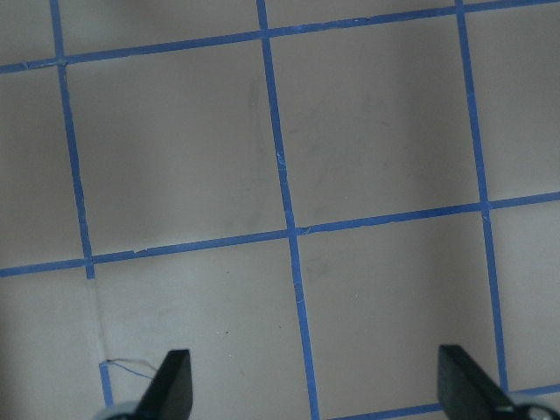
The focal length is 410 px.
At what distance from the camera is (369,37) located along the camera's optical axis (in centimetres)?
48.4

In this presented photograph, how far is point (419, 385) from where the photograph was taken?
50.3cm

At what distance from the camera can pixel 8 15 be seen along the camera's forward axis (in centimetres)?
47.2

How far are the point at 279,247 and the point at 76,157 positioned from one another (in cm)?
26.3

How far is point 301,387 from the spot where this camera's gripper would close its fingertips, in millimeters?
375

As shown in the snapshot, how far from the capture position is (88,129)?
0.480 m

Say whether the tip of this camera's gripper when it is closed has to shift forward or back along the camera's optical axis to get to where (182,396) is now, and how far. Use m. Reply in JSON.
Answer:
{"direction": "back", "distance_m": 0.027}

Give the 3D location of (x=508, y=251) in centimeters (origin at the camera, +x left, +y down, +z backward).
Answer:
(-27.9, 5.1, -49.9)

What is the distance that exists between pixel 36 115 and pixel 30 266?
180 mm

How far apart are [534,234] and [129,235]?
0.493m

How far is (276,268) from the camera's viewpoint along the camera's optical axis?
492mm

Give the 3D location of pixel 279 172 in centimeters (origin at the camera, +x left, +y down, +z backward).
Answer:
(0.3, -4.5, -48.8)

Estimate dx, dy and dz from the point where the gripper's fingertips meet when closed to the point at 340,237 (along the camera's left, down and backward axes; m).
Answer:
(-0.060, -0.024, -0.333)

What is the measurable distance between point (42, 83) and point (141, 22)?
13.7 cm

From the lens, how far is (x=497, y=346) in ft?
1.652

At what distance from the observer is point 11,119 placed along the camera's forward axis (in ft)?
1.563

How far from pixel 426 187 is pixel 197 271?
0.968 ft

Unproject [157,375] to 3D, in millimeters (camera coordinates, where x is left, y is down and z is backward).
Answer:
(38, 51, -125)

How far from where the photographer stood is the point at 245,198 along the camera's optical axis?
488mm

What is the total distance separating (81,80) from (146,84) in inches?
2.98

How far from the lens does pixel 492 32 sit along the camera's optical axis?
19.21 inches

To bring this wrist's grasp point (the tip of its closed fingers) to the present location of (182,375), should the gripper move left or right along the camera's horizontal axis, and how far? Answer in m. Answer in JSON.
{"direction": "left", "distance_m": 0.044}
